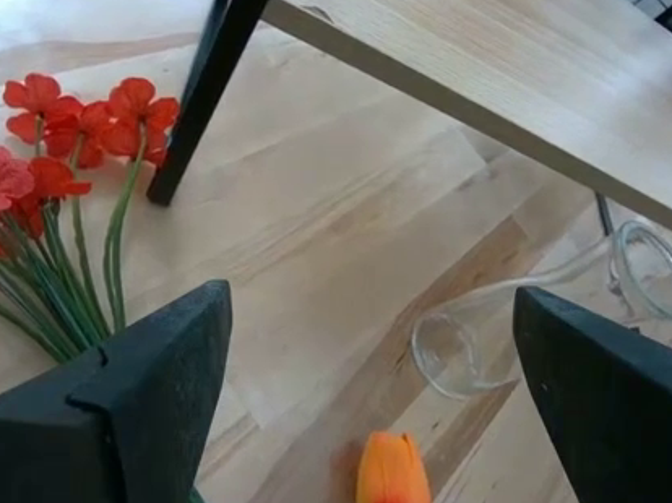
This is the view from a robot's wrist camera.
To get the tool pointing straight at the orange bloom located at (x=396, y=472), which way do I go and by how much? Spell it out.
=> right by two centimetres, down by fourteen centimetres
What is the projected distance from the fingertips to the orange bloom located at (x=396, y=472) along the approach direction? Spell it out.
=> ten centimetres
